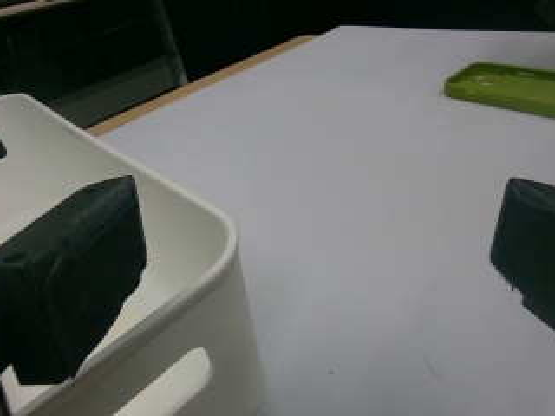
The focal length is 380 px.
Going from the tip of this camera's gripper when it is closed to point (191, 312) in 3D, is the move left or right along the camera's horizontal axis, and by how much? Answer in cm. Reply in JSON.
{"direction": "left", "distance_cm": 3.8}

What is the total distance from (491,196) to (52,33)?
199.7cm

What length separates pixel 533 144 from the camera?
297mm

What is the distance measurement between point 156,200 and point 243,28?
8.717 ft

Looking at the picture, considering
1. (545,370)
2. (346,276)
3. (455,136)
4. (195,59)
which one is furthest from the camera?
(195,59)

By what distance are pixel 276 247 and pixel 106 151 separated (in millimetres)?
117

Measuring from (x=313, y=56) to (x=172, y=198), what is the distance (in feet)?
1.620

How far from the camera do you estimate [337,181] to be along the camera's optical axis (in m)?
0.299

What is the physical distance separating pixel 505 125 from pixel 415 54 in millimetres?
233

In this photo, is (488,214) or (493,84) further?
(493,84)

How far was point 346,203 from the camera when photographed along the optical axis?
274 mm

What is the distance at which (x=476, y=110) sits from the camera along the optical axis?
0.361 meters

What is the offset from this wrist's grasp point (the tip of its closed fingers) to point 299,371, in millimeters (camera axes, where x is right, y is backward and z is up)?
(-4, -67, -76)

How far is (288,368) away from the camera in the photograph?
0.180 meters

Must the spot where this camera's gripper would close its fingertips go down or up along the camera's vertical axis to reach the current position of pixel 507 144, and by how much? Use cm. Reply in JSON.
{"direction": "up", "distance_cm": 5.4}

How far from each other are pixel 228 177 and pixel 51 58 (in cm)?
183.5

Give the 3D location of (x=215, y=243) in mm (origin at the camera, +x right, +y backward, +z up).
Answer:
(-22, -139, -13)

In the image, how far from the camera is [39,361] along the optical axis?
0.203 ft

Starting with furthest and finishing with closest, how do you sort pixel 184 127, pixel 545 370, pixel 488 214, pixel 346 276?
pixel 184 127 → pixel 488 214 → pixel 346 276 → pixel 545 370

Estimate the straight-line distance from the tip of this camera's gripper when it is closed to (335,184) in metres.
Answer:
0.189

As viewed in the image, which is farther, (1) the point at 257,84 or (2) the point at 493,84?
(1) the point at 257,84

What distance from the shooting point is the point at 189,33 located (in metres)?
2.290

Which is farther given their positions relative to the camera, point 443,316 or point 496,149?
point 496,149

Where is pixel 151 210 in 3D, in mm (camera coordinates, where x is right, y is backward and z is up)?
(-58, -177, -1)

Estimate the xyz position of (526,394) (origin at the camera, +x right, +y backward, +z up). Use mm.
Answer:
(104, -153, -78)

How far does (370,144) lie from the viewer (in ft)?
1.107

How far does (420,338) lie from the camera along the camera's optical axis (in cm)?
18.1
